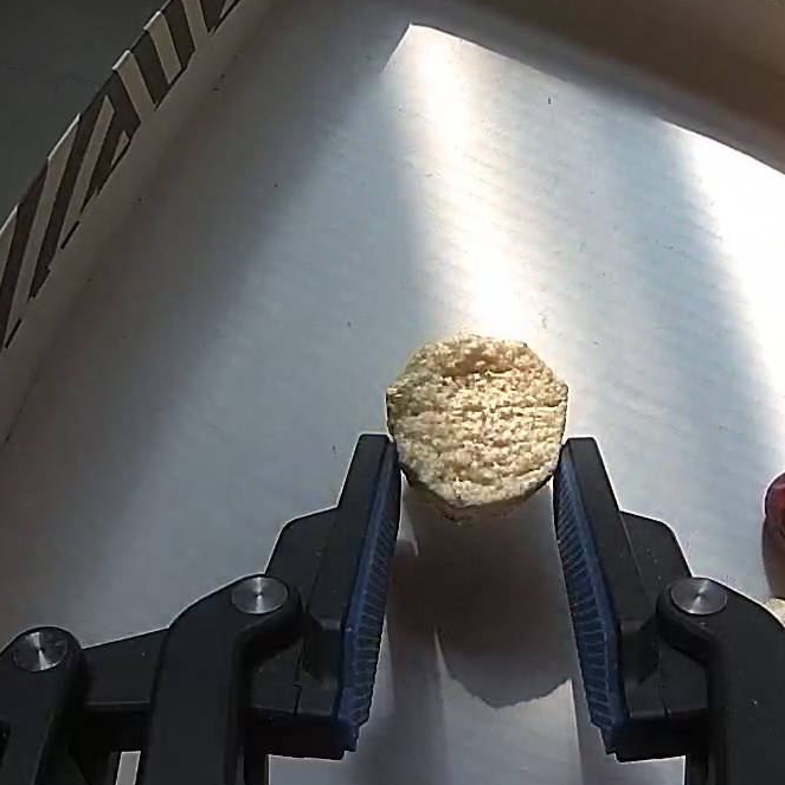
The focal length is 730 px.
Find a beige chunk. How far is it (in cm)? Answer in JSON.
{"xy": [478, 414], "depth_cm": 11.3}
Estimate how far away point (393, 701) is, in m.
0.12
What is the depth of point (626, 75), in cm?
17.5
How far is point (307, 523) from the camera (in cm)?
9.4
